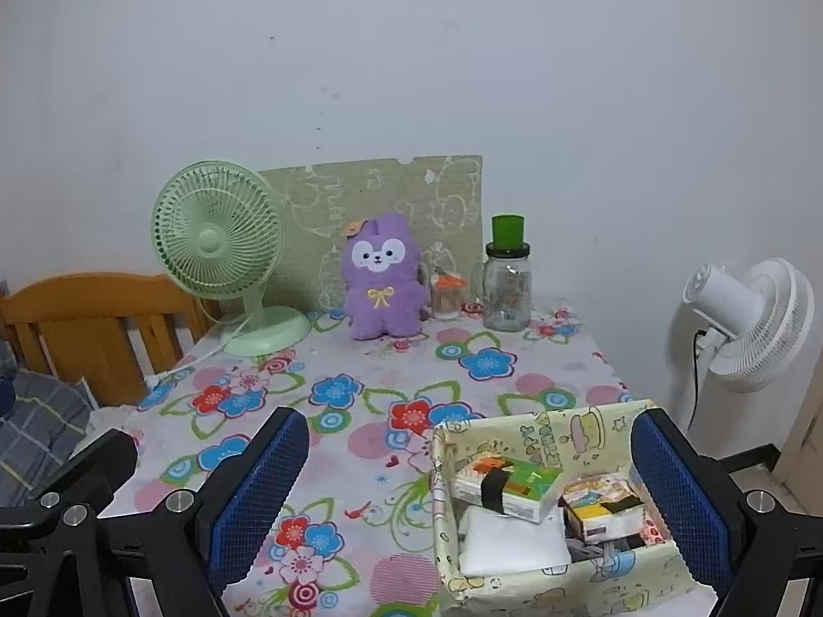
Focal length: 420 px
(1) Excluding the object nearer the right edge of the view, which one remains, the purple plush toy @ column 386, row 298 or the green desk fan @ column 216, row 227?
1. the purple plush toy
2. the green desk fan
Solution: 2
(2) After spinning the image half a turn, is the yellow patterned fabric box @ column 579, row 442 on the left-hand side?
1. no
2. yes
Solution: 2
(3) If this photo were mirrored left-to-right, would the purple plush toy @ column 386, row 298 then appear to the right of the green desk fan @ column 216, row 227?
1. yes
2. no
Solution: 2
